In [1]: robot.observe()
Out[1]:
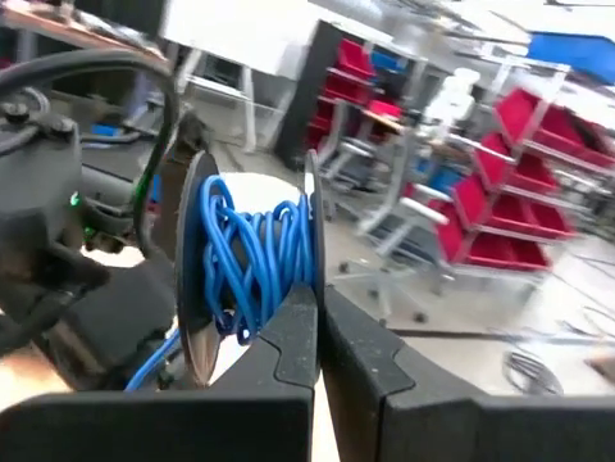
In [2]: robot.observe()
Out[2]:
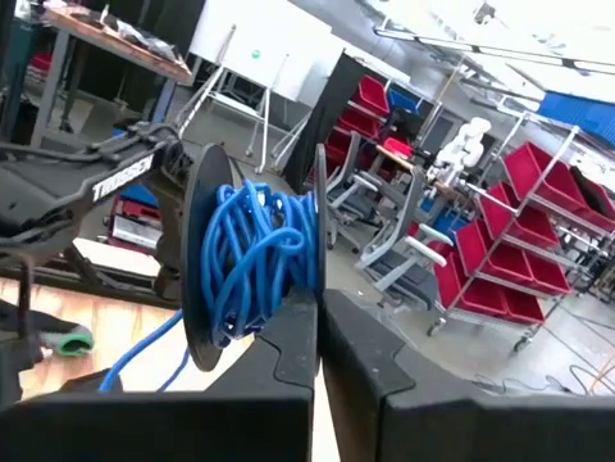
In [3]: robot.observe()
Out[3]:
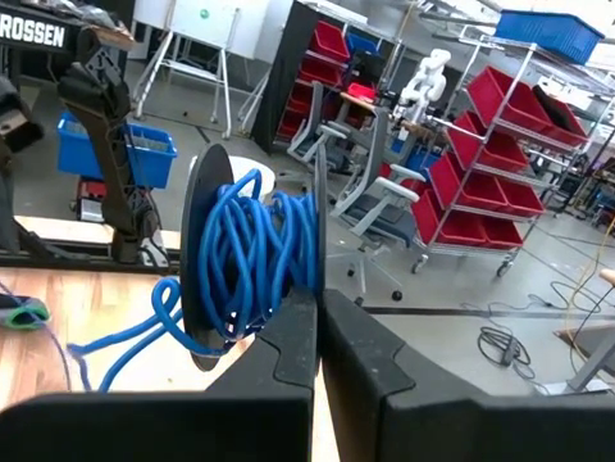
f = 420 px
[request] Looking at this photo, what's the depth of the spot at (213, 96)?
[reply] 5.36 m
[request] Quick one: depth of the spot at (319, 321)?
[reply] 0.09 m
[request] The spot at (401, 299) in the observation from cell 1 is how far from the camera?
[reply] 2.91 m
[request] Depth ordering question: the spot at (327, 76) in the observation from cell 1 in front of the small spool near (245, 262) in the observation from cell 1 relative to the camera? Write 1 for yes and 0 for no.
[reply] 0
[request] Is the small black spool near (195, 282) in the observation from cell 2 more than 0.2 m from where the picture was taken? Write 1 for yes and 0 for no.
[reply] 0
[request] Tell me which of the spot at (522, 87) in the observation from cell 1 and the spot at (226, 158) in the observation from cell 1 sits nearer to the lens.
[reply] the spot at (522, 87) in the observation from cell 1
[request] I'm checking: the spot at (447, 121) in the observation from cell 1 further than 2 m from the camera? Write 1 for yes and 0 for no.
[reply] 1
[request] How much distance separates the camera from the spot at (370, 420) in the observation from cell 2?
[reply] 0.07 m
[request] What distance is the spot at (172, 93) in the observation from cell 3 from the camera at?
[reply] 5.08 m
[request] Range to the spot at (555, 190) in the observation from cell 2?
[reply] 2.98 m
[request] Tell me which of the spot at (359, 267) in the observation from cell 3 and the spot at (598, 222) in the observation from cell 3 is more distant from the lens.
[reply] the spot at (598, 222) in the observation from cell 3
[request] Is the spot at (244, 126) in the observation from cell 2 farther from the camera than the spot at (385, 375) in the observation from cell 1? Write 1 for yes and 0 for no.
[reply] 1
